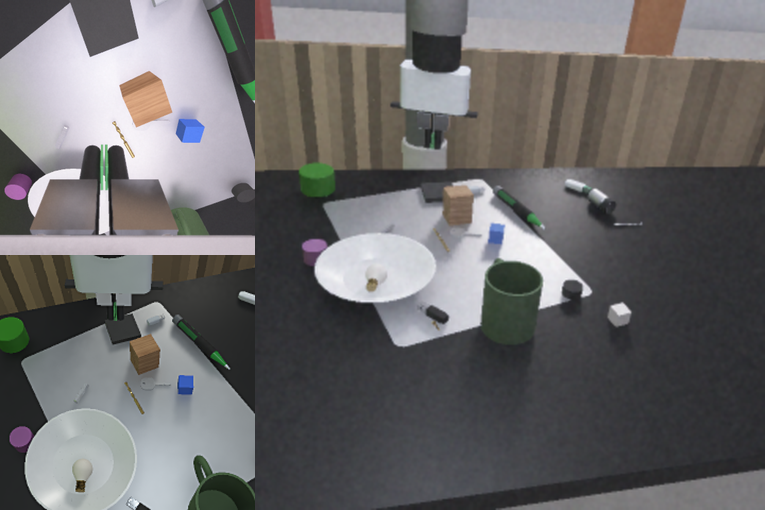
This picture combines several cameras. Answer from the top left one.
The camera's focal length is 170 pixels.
Q: With a tolerance of 2 centimetres, is the gripper pointed at the block at [145, 98]?
(A) No (B) Yes
A: A
Q: With a tolerance of 3.1 centimetres, is the gripper pointed at the drill bit at [124, 140]?
(A) No (B) Yes
A: A
Q: Depth of the cylinder at [18, 186] from the viewer?
(A) 26.8 centimetres (B) 9.4 centimetres (C) 15.9 centimetres (D) 5.6 centimetres
A: A
Q: What advance is still needed to bring the fingertips level with the drill bit at [124, 140]?
(A) 12.4 centimetres (B) 8.2 centimetres
A: A
Q: What is the projected distance from the fingertips to the cap along the approach direction?
(A) 3.2 centimetres (B) 7.4 centimetres (C) 11.3 centimetres (D) 4.9 centimetres
A: C
Q: Nearer to the end effector: the marker or the tile at [105, 23]?
(A) the tile (B) the marker
A: A
Q: the cube at [189, 131] less than 20 centimetres from the end effector fingertips
(A) No (B) Yes
A: B
Q: How should I move, left or right, to get my gripper in line with the cylinder at [18, 186]?
(A) right (B) left
A: B
